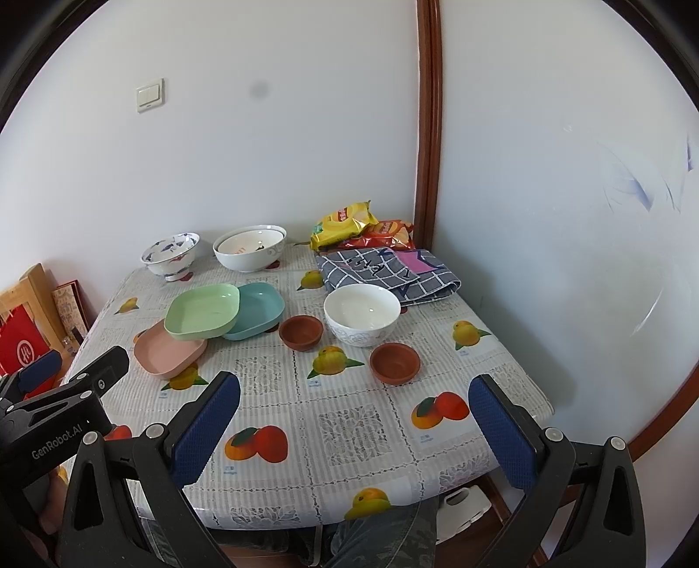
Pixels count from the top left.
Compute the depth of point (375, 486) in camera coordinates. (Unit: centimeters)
24.6

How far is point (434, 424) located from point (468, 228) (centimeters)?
53.1

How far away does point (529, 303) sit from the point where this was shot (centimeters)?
49.1

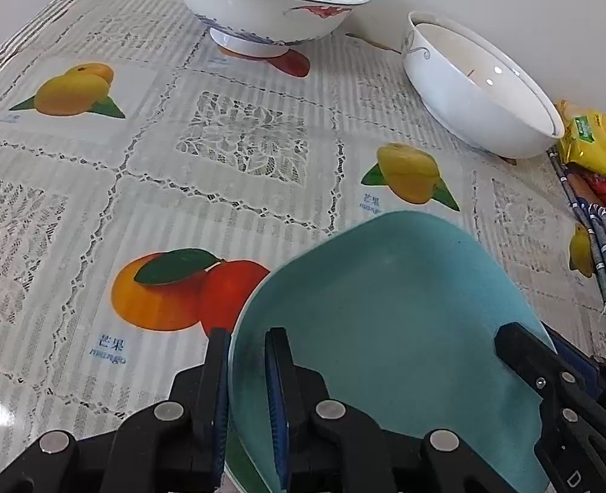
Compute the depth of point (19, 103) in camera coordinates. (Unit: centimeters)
18.6

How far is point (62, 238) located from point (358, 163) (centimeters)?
18.7

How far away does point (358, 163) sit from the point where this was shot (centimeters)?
24.5

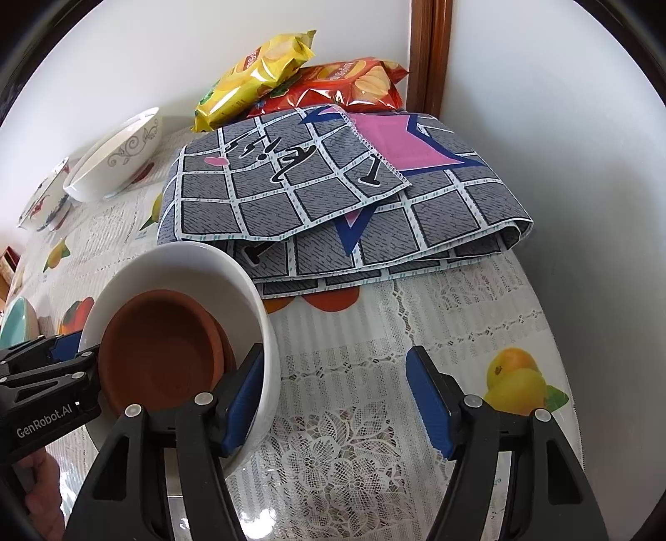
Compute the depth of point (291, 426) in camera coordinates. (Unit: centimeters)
12.1

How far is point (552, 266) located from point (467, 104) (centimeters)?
27.6

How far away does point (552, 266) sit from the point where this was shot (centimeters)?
23.6

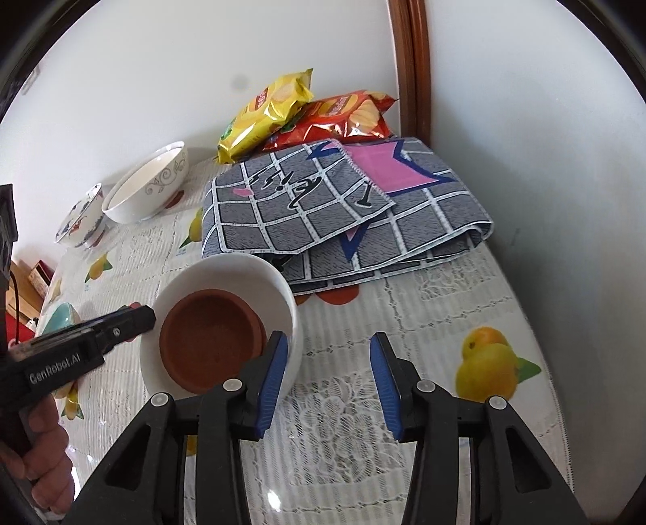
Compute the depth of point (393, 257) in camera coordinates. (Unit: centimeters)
18.6

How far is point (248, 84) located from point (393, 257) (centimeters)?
42.9

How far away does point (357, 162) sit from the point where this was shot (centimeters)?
23.7

